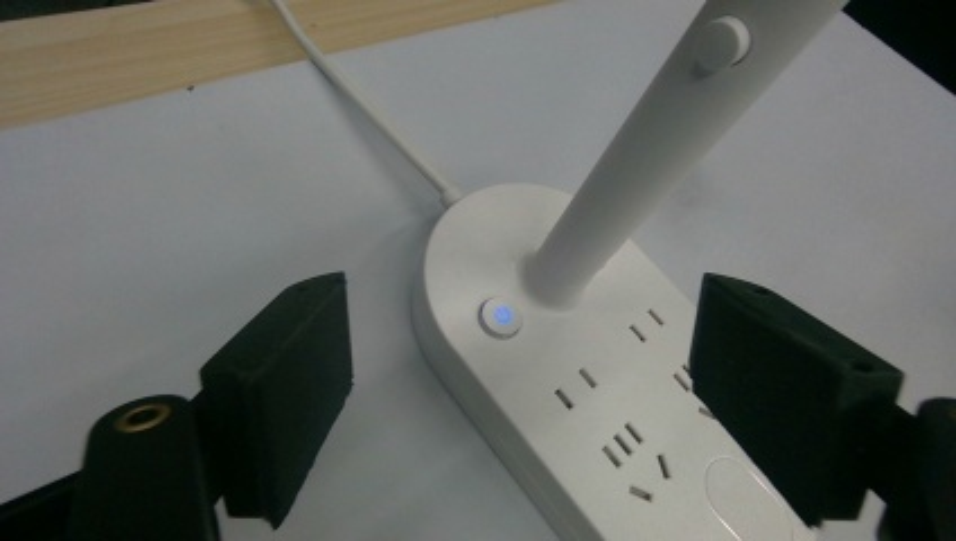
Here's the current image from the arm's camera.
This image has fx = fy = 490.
<question>How wide do my fingers need to spread to hold the round button at pixel (499,316) in centimetres? Reply in plain English.</question>
<answer>Measured across, the round button at pixel (499,316) comes to 1.5 centimeters.</answer>
<question>How far is the round button at pixel (499,316) from me, looking through this camera in centimetres? Reply in plain English.</question>
<answer>The round button at pixel (499,316) has a depth from the camera of 17.6 centimeters.</answer>
